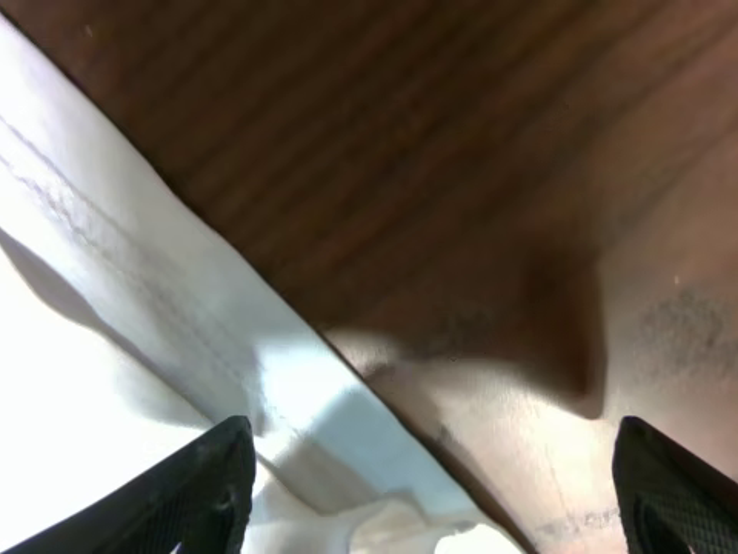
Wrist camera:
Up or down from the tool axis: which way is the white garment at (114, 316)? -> Up.
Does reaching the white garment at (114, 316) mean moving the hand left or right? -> Left.
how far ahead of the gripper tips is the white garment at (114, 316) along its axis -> 0.009 meters forward.
